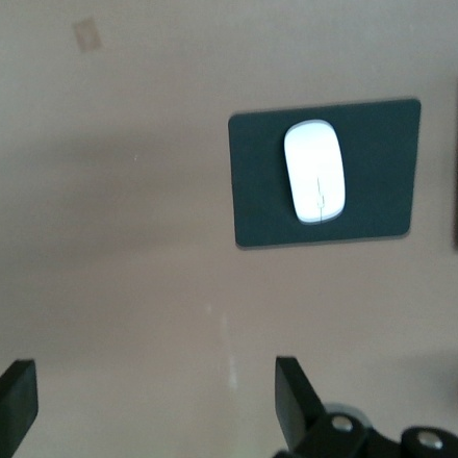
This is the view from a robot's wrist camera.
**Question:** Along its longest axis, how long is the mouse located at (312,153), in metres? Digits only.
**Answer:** 0.11

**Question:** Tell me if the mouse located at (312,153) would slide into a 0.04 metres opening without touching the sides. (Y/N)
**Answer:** N

